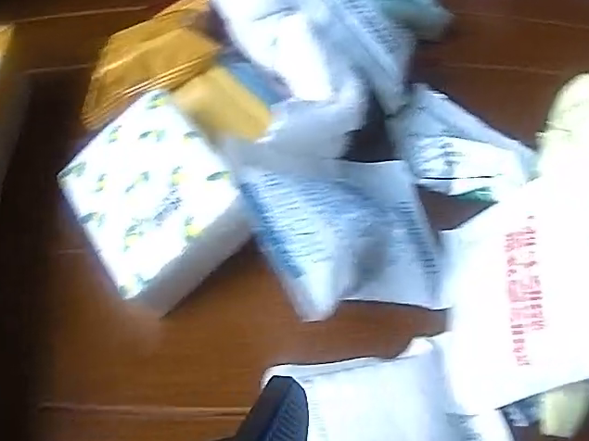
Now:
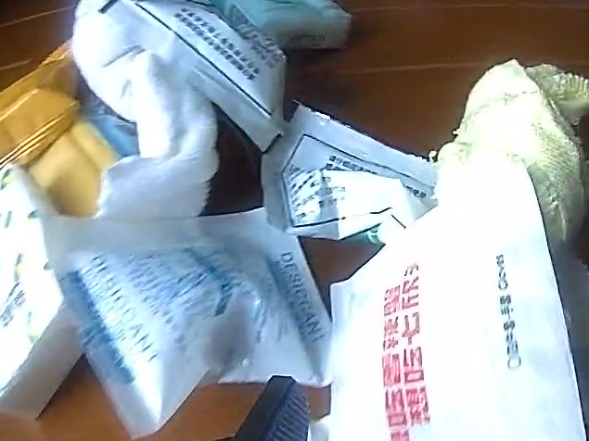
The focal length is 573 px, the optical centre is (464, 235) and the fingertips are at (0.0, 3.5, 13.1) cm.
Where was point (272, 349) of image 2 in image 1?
[402, 273]
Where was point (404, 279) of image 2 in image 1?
[524, 225]
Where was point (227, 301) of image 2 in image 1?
[372, 227]
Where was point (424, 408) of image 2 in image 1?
[542, 320]
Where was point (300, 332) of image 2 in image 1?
[422, 263]
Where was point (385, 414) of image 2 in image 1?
[509, 324]
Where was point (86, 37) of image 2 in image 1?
out of view
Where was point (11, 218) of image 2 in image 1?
[164, 135]
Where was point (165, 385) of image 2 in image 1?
[332, 284]
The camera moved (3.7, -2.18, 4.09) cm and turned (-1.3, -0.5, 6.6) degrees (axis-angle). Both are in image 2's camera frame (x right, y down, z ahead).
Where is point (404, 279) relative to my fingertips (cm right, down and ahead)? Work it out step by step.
Match in image 1: (524, 225)
Lens distortion: small
Corrected for the turn = (524, 225) rotated by (1.3, 0.5, -6.6) degrees = (527, 205)
Disparity in x = 527 - 404 = 123 px
Pixels from centre = 527 - 464 = 63 px
Depth = (focal length · move right - pixels from centre · move ahead) / disparity = (573 · 3.7 - 63 · 4.09) / 123 = (2120.1 - 257.67) / 123 = 1862.43 / 123 = 15.1 cm
Right of the camera = (x - centre x) · depth / focal length = (404 - 464) · 15.1 / 573 = -1.6 cm
Down from the camera = (y - centre y) · depth / focal length = (279 - 235) · 15.1 / 573 = 1.2 cm
Offset = (right, down, depth) - fingertips = (-1.6, 1.2, 15.1) - (0.0, 3.5, 13.1) = (-1.6, -2.3, 2.0) cm
Would closing now pinch that exact spot? no
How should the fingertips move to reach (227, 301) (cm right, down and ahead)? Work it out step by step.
Match in image 1: (372, 227)
Lens distortion: too large to triangulate
Depth by eye ≈ 14.2 cm
Right of the camera ≈ -6.3 cm
Down from the camera ≈ 1.8 cm
Offset = (right, down, depth) - fingertips = (-6.3, 1.8, 14.2) - (0.0, 3.5, 13.1) = (-6.3, -1.7, 1.1) cm
Would closing now pinch that exact spot? no
